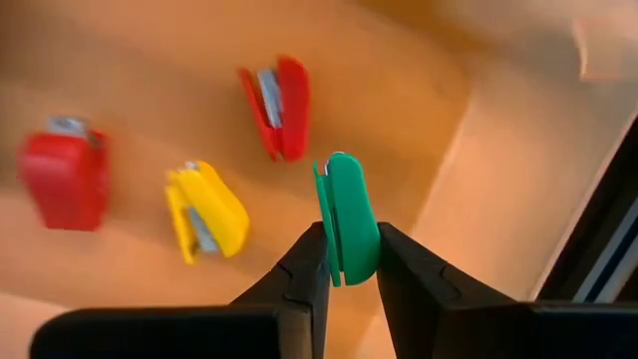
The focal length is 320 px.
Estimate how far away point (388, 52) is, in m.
0.139
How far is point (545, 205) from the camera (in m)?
0.167
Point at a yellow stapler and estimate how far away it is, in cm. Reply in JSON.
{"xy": [207, 210], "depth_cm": 12.9}
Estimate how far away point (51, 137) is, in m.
0.115
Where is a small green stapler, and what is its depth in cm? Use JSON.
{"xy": [347, 215], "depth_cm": 9.5}
